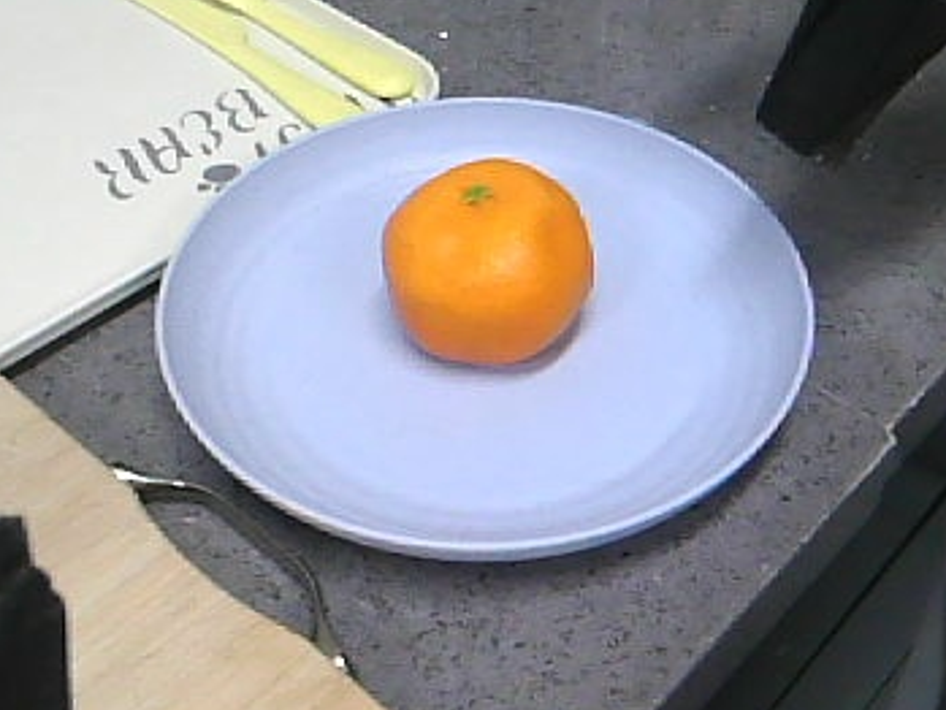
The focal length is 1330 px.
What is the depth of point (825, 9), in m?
0.399
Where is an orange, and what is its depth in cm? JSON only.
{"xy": [486, 247], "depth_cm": 43.2}
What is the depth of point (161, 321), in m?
0.443
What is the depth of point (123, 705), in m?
0.359
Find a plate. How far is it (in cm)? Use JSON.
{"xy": [407, 451], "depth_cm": 44.0}
